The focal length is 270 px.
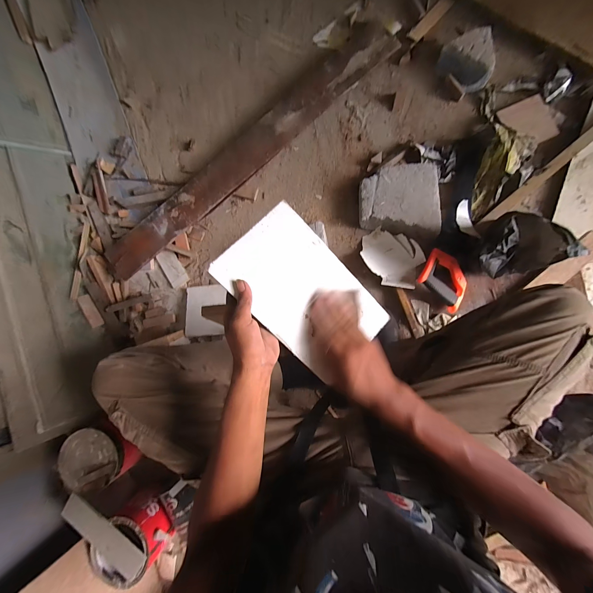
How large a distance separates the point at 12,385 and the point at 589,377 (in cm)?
141.7

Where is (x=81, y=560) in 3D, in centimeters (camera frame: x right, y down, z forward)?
(-50.9, 62.6, 63.3)

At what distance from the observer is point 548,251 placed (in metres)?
0.617

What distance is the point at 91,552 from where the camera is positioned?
636 mm

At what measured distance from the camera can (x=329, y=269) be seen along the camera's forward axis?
0.401 metres

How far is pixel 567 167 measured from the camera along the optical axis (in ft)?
2.287

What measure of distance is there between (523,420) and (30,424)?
100.8 centimetres

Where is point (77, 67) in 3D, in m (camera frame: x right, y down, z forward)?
(-0.794, -0.831, 0.970)

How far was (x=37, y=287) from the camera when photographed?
2.462 feet

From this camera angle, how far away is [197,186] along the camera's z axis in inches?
31.79

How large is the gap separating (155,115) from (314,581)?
3.963ft

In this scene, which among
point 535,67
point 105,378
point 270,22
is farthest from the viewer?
point 270,22

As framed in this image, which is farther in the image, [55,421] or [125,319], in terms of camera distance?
[125,319]

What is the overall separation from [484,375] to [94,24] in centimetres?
162.4

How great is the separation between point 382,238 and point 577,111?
60.1 cm

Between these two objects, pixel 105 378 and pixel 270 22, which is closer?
pixel 105 378

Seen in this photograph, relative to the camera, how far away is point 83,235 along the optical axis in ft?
2.797

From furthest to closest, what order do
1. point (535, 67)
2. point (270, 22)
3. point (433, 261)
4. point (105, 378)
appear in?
point (270, 22) > point (535, 67) > point (433, 261) > point (105, 378)

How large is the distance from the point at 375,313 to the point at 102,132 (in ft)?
3.690

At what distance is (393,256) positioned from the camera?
724mm

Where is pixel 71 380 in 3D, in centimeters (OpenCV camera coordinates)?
(-60.6, 22.6, 71.9)

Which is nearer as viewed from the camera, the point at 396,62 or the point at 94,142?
the point at 396,62

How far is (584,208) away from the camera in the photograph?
68.4 cm
